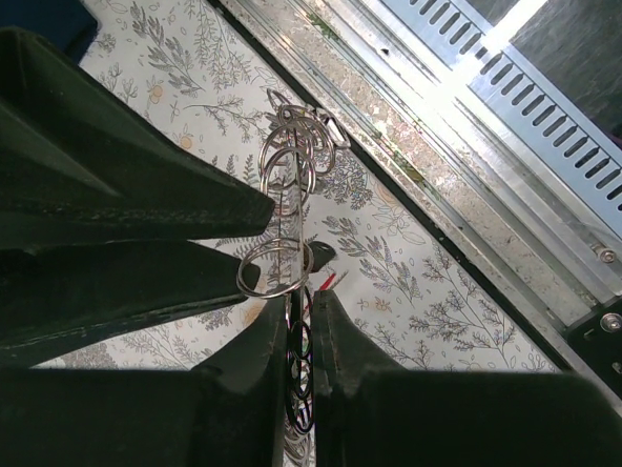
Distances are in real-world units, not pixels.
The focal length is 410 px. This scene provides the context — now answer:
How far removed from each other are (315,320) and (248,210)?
0.033 meters

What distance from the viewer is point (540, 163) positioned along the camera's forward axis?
30.6cm

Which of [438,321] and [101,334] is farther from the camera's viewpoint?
[438,321]

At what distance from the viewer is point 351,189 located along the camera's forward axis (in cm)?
35.6

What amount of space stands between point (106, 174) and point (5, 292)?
0.131 ft

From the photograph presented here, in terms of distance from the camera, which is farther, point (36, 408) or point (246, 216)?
point (246, 216)

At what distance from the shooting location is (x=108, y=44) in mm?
410

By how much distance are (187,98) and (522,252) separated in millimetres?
327

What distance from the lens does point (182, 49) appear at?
1.263 feet

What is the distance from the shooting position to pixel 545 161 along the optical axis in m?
0.304

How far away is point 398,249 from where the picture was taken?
0.351 metres

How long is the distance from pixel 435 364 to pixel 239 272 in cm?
28.8

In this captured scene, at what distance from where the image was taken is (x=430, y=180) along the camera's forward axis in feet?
1.095

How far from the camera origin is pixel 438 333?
0.352 m

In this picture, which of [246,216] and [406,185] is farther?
[406,185]

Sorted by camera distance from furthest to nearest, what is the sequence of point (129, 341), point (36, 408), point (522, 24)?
1. point (129, 341)
2. point (522, 24)
3. point (36, 408)

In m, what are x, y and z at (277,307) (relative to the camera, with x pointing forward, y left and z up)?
(0.118, 0.010, -0.021)

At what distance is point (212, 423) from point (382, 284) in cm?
33.5

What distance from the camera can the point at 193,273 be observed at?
4.65 inches

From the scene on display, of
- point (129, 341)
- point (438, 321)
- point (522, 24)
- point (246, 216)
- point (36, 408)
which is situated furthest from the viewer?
point (129, 341)

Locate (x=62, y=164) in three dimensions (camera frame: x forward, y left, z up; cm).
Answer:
(9.1, 5.6, 1.5)

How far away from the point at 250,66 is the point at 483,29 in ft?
0.631

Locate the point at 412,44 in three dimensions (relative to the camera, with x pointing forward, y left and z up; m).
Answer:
(0.321, -0.079, 0.147)
